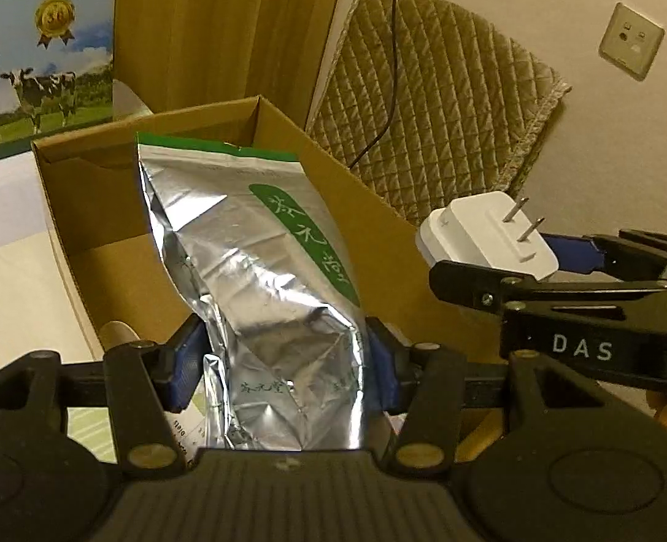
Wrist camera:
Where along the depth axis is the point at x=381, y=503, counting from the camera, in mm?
About 56 mm
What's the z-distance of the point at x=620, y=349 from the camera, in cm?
About 12.0 cm
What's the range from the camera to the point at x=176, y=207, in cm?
About 14.0 cm
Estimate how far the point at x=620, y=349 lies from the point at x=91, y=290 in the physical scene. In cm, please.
About 37.7 cm
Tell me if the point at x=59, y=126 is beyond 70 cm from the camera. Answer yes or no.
No
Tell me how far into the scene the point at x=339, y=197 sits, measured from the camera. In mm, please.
About 362 mm
